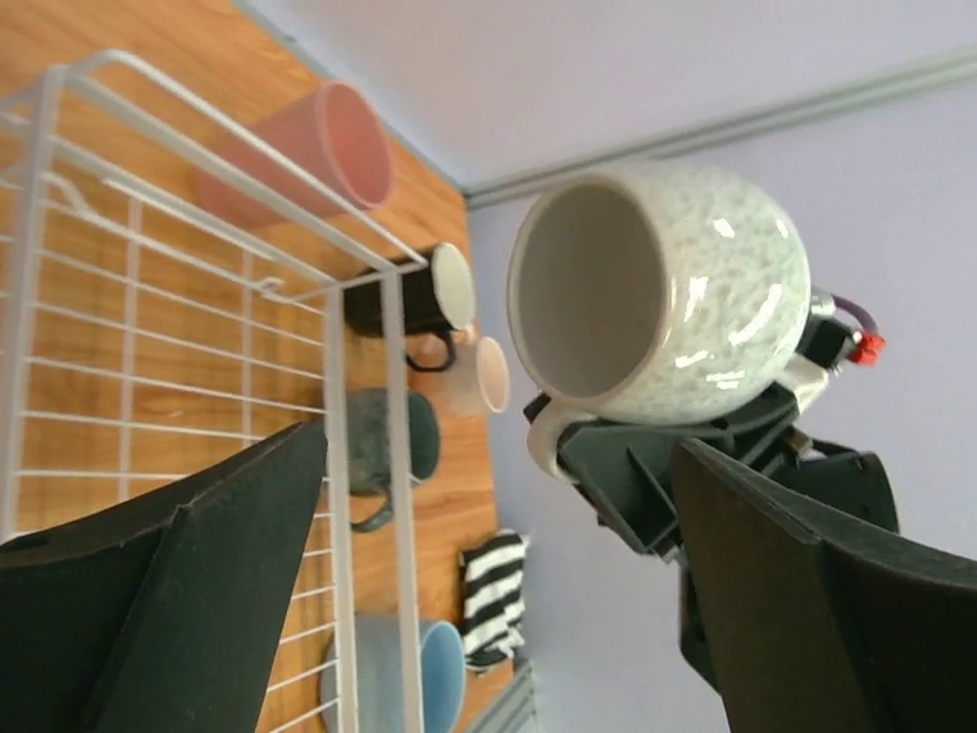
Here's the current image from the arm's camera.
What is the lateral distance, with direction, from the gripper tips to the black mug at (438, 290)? left: 5.9 cm
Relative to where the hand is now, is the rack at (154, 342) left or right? left
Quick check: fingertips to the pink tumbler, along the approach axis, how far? approximately 34.0 cm
